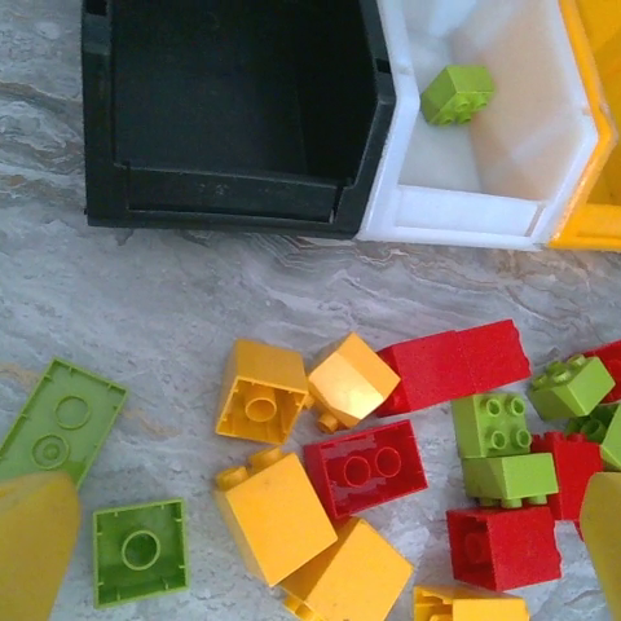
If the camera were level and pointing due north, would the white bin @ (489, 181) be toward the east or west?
east
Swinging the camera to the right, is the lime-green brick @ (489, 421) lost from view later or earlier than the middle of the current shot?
later
